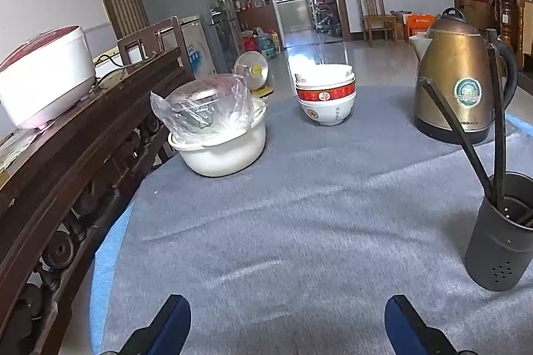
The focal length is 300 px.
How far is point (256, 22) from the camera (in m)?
3.567
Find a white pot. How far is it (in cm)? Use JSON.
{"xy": [222, 159], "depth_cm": 47.8}
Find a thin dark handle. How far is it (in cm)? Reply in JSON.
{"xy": [435, 94], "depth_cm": 17.2}
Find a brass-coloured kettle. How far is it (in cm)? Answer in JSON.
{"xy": [451, 52], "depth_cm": 36.8}
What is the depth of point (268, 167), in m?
0.502
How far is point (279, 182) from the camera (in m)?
0.464
